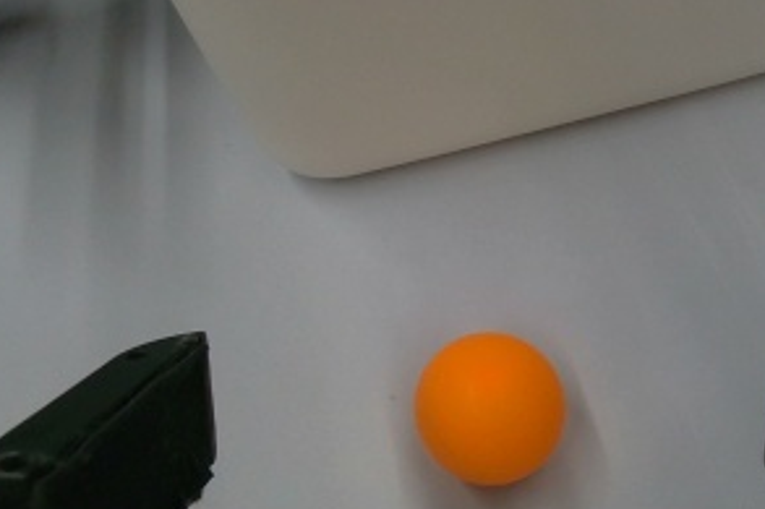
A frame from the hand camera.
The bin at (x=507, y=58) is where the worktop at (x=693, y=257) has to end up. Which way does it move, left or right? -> left
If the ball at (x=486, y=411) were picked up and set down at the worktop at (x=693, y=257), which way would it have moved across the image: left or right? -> right
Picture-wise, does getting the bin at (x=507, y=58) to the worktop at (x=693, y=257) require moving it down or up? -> down
